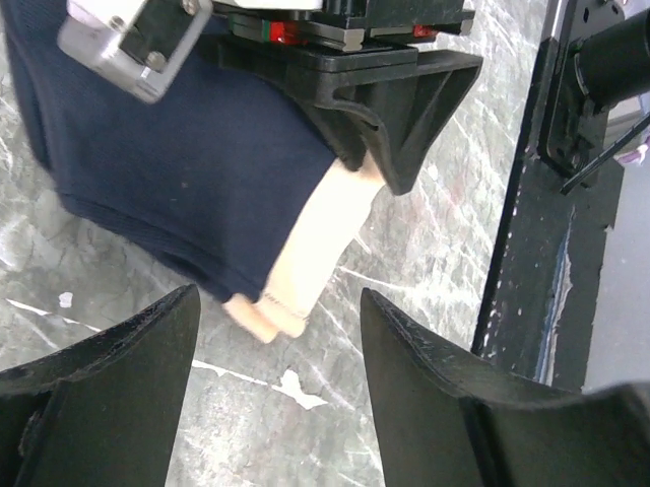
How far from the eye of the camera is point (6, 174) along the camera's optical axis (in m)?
0.19

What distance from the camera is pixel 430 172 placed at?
0.32 m

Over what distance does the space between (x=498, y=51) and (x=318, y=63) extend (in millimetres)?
281

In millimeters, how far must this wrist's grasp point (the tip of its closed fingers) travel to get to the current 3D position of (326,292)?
120

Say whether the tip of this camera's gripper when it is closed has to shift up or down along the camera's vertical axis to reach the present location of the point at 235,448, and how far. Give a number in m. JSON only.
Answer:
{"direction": "down", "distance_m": 0.092}

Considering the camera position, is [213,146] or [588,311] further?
[588,311]

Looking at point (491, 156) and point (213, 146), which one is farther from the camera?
point (491, 156)

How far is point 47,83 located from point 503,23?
0.35 m

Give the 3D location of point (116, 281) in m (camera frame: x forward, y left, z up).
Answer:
(0.209, 0.103, -0.019)

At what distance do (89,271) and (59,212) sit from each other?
3.1 cm

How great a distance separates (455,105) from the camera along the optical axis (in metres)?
0.22

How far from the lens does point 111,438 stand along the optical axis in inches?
3.06

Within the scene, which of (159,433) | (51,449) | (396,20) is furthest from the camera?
(396,20)

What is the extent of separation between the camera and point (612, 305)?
0.40 meters

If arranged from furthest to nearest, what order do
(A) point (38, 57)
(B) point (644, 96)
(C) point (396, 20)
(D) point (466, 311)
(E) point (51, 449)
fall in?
(B) point (644, 96)
(D) point (466, 311)
(A) point (38, 57)
(C) point (396, 20)
(E) point (51, 449)

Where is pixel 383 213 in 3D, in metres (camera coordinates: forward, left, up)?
(0.293, -0.038, 0.020)

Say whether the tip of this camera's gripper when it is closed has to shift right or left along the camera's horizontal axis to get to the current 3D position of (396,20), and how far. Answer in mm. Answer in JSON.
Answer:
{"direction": "right", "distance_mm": 41}

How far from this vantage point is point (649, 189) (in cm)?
45.3

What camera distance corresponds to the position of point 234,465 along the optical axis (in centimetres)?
22.9

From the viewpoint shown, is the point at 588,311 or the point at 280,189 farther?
the point at 588,311

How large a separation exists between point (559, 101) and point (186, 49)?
0.35m

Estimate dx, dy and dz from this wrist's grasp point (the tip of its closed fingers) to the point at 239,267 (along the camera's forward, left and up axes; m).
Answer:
(0.081, 0.030, 0.006)

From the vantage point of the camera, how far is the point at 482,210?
339 millimetres

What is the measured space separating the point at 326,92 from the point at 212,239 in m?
0.11

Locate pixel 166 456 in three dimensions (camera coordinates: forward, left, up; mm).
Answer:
(111, 42, -56)

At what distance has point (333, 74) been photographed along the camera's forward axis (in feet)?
0.48
